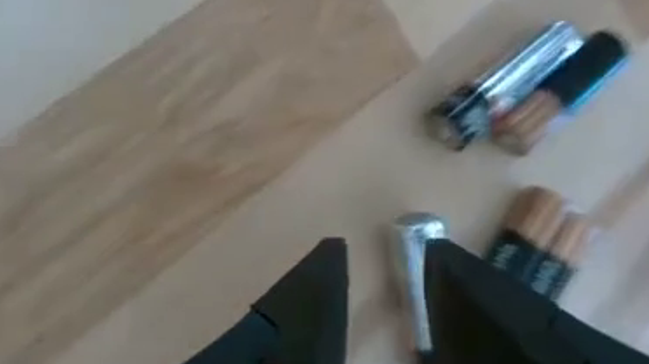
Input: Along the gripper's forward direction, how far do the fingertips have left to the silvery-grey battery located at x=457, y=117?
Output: 52 millimetres
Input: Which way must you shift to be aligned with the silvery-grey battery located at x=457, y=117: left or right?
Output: Right
